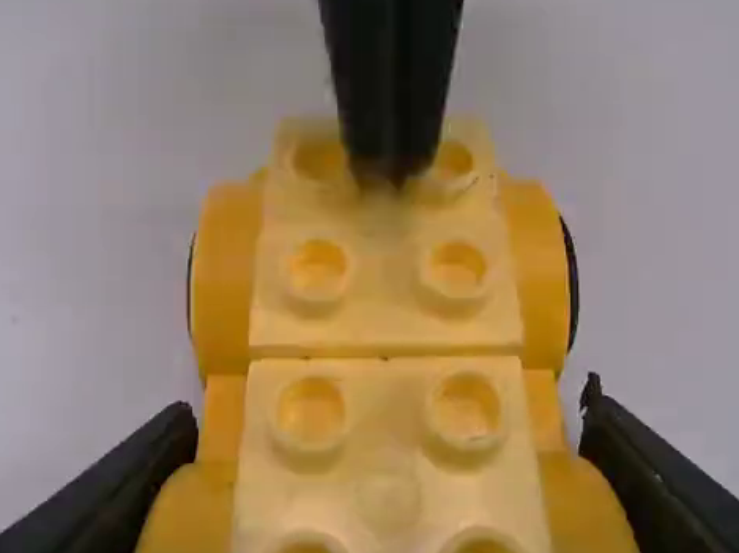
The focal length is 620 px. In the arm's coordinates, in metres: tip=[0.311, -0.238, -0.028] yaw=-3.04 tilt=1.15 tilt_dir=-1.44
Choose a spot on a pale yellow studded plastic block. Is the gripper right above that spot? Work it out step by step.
Pale yellow studded plastic block: at (372, 274)
Spot straight below the gripper: (391, 434)
Gap right in the image ~ 0.000 m
Gap up in the image ~ 0.006 m
Image right, in the arm's axes = (cos(yaw), sin(yaw)) = (cos(-3.04), sin(-3.04)) = (-0.995, -0.101)
Image up, in the arm's axes = (-sin(yaw), cos(yaw)) = (0.101, -0.995)
Move = gap right * image right + gap up * image up = 0.000 * (-0.995, -0.101) + 0.006 * (0.101, -0.995) = (0.001, -0.006) m
Target = tip + move = (0.311, -0.238) + (0.001, -0.006) = (0.312, -0.244) m
Length of the move = sqrt(0.001**2 + (-0.006)**2) = 0.006 m
Lined up (within 0.02 m)? 0.006 < 0.02, so yes
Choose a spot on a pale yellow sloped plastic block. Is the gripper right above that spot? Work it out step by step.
Pale yellow sloped plastic block: at (386, 471)
Spot straight below the gripper: (391, 434)
Gap right in the image ~ 0.000 m
Gap up in the image ~ -0.015 m
Image right, in the arm's axes = (cos(yaw), sin(yaw)) = (cos(-3.04), sin(-3.04)) = (-0.995, -0.101)
Image up, in the arm's axes = (-sin(yaw), cos(yaw)) = (0.101, -0.995)
Move = gap right * image right + gap up * image up = 0.000 * (-0.995, -0.101) + (-0.015) * (0.101, -0.995) = (-0.002, 0.015) m
Target = tip + move = (0.311, -0.238) + (-0.002, 0.015) = (0.309, -0.223) m
Length of the move = sqrt((-0.002)**2 + 0.015**2) = 0.015 m
Lined up (within 0.02 m)? 0.015 < 0.02, so yes
